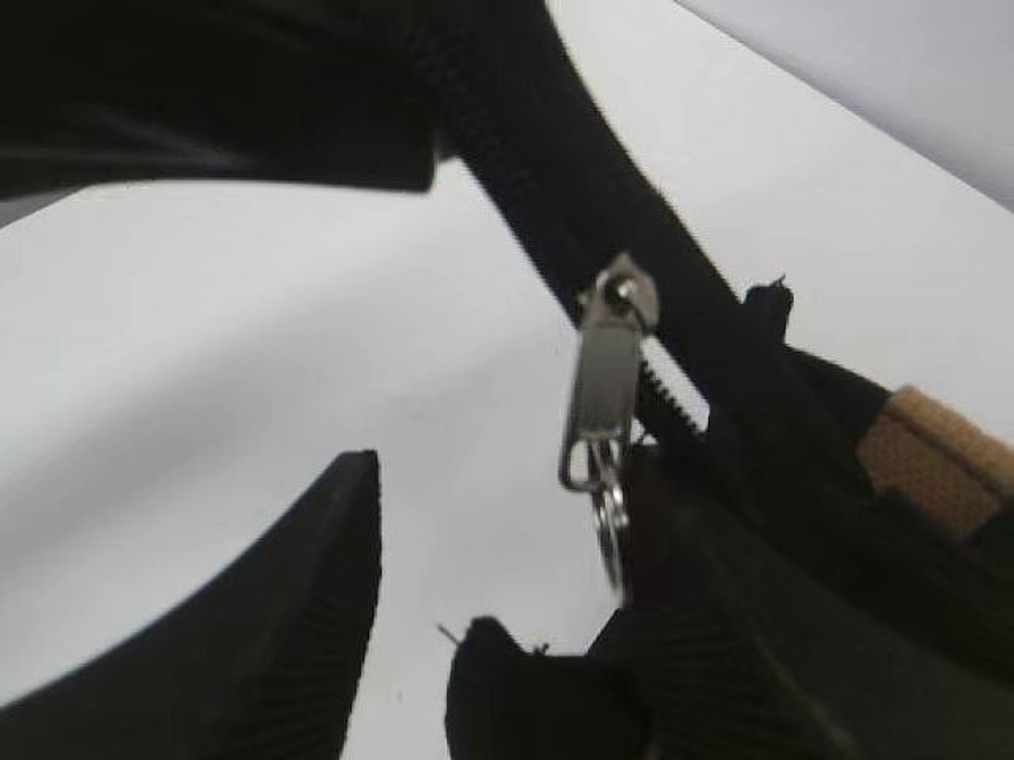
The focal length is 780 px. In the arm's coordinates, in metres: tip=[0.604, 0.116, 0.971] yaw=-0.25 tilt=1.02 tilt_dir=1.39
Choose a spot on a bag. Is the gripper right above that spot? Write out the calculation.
Bag: pixel (808, 554)
Where the gripper would land: (555, 729)
Gap right in the image ≈ 0.052 m
Gap up in the image ≈ -0.001 m
Image right, in the arm's axes = (cos(yaw), sin(yaw)) = (cos(-0.25), sin(-0.25)) = (0.969, -0.247)
Image up, in the arm's axes = (-sin(yaw), cos(yaw)) = (0.247, 0.969)
Move = gap right × image right + gap up × image up = 0.052 × (0.969, -0.247) + (-0.001) × (0.247, 0.969) = (0.050, -0.014) m
Target = tip + move = (0.604, 0.116) + (0.050, -0.014) = (0.654, 0.102) m
Length of the move = √(0.050² + (-0.014)²) = 0.052 m
Lined up (within 0.02 m)? 0.052 ≥ 0.02, so no
